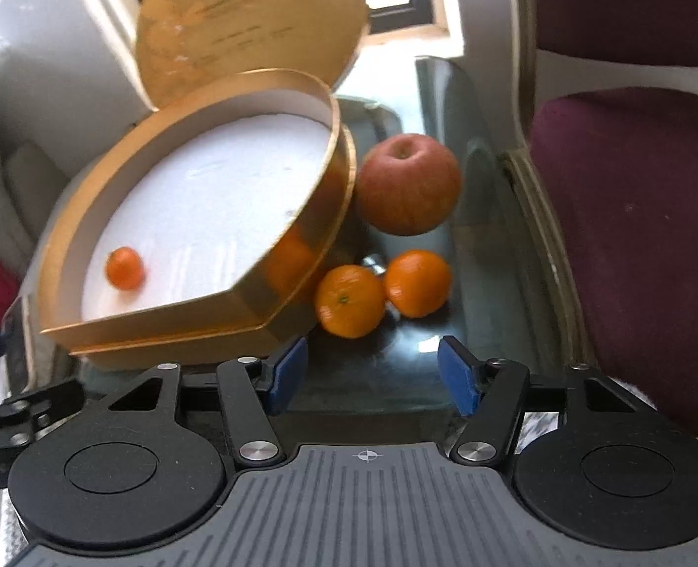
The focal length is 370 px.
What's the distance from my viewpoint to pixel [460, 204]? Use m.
I'd say 0.321 metres.
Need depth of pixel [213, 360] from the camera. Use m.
Depth: 0.278 metres.
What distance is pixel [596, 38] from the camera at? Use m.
Its depth is about 0.289 metres.
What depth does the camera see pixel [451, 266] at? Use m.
It's about 0.288 metres away.
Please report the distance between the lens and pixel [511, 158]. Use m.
Pixel [511, 158] sits about 0.369 metres away.
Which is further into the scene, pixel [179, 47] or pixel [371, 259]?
Pixel [179, 47] is farther.
